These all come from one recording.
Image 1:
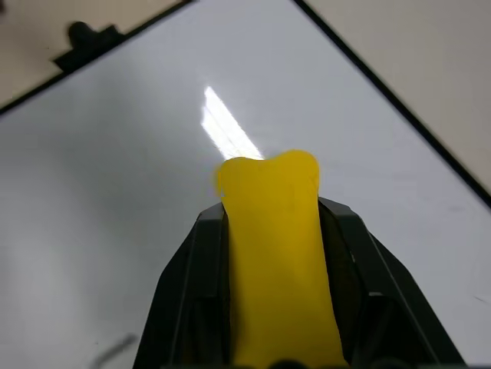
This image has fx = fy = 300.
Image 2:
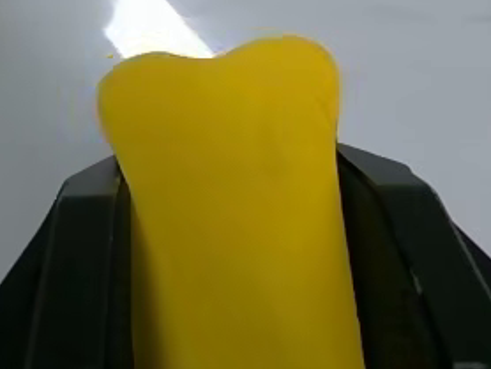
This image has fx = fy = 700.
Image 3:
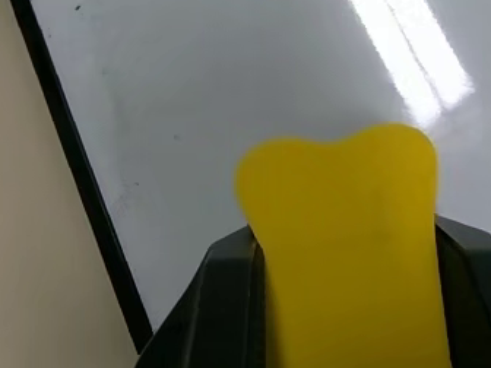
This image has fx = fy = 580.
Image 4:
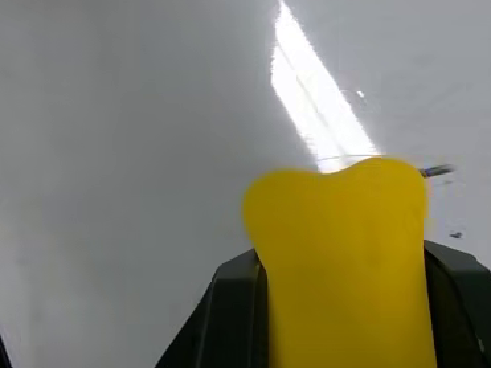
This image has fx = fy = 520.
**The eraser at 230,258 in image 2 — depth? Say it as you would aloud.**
eight centimetres

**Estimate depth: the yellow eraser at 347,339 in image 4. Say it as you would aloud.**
eight centimetres

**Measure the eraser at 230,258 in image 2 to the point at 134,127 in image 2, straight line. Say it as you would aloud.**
two centimetres

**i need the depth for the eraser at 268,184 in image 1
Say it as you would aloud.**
nine centimetres

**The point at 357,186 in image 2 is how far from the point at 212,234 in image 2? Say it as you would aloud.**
two centimetres

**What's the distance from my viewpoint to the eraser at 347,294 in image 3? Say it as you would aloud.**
eight centimetres

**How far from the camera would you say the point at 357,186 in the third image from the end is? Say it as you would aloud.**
nine centimetres

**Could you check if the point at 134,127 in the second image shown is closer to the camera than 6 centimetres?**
no

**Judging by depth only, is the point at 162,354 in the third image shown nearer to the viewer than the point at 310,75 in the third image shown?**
yes

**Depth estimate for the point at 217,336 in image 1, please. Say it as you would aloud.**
six centimetres

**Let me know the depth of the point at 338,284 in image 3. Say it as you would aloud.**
eight centimetres

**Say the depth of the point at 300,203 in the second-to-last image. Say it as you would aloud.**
eight centimetres

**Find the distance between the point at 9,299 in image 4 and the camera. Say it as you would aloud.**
twelve centimetres

